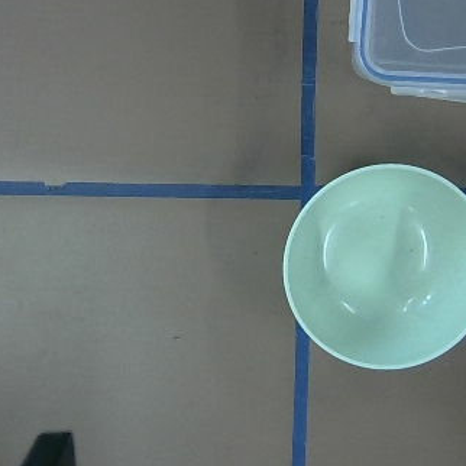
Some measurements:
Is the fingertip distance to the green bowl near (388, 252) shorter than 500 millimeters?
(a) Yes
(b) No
a
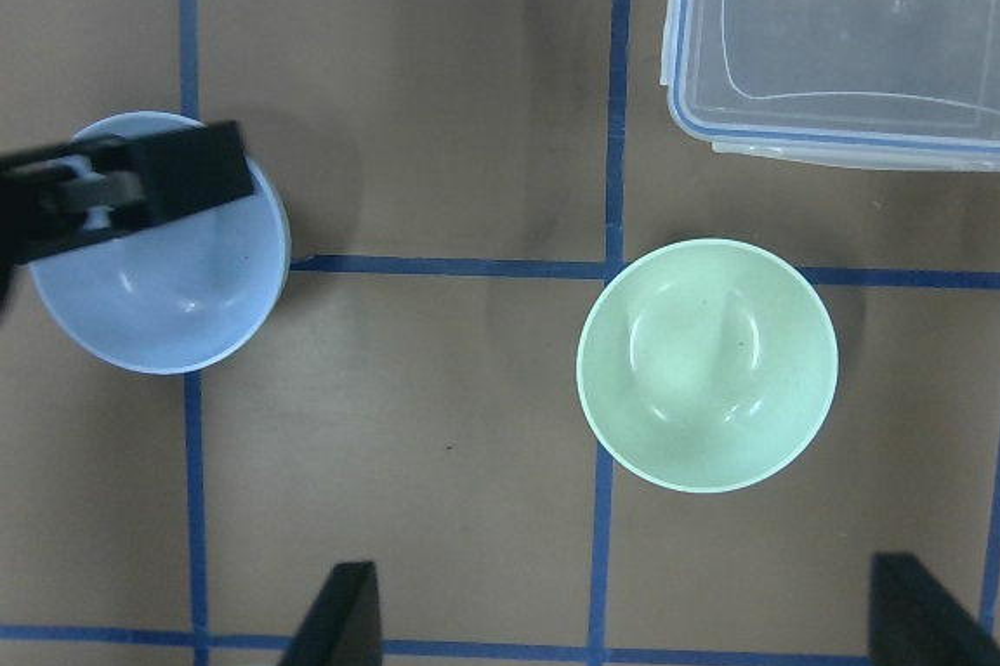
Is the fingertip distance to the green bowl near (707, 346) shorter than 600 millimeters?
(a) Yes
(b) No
a
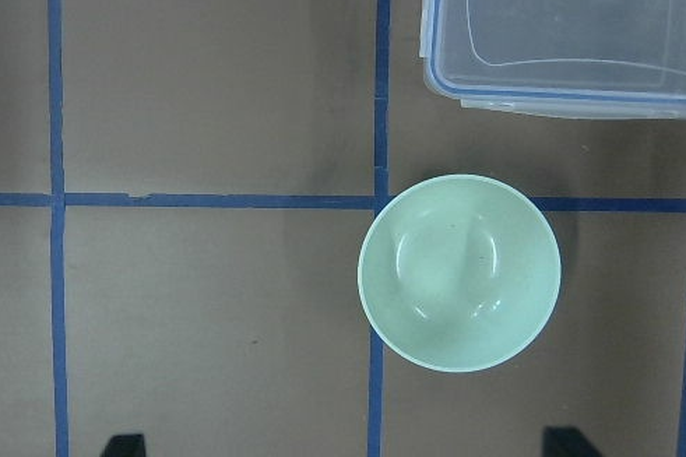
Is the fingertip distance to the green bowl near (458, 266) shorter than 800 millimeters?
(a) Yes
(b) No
a
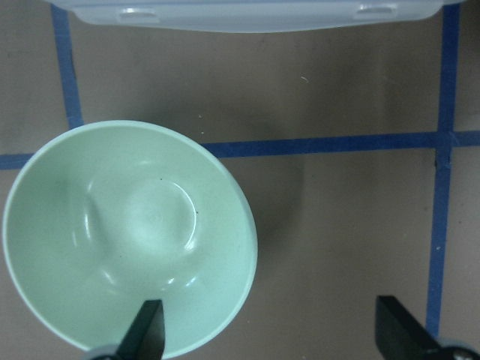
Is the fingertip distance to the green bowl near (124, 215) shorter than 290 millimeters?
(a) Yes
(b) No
a
